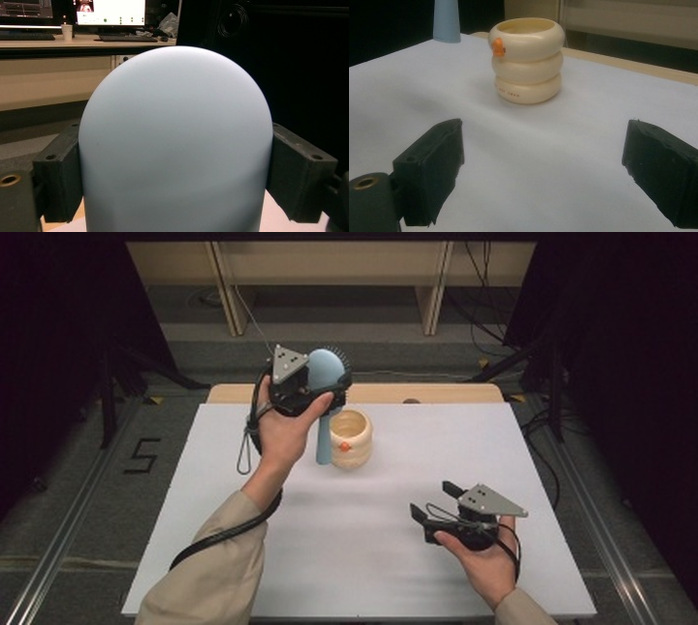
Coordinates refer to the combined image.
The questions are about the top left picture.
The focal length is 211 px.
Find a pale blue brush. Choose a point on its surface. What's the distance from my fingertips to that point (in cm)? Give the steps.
Where the fingertips would meet: pixel (172, 129), depth: about 11.4 cm
Pale blue brush: pixel (174, 145), depth: about 7.0 cm
Forward = object depth - fingertip depth = 7.0 - 11.4 = -4.4 cm
Right of the fingertips: about -0.3 cm
Down from the fingertips: about 0.2 cm
Straight-line distance = sqrt(forward^2 + right^2 + down^2) = sqrt((-4.4)^2 + (-0.3)^2 + 0.2^2) = 4.4 cm
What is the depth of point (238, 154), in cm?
7.3
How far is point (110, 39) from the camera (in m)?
1.563
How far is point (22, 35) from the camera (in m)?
1.386
